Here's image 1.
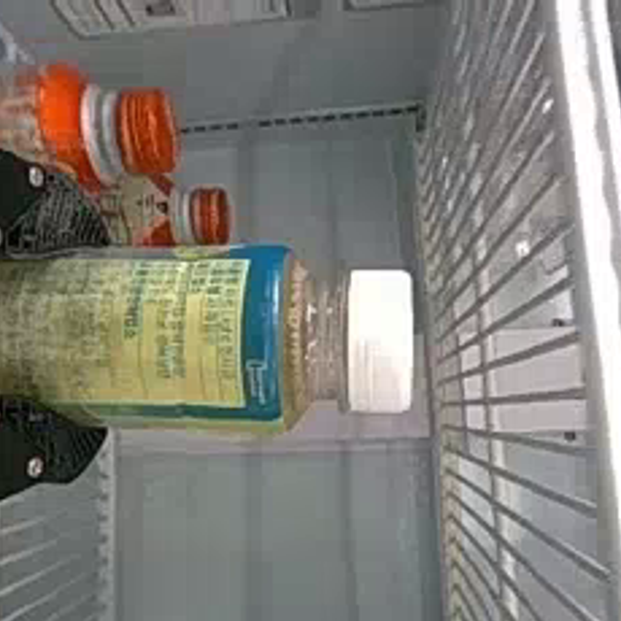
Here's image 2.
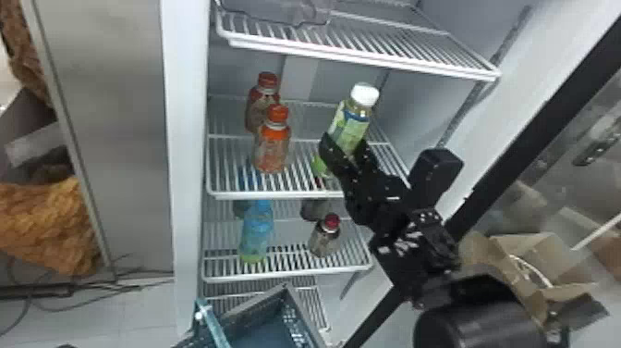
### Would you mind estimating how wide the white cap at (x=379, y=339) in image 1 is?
0.7 in

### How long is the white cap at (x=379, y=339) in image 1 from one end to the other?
1.5 in

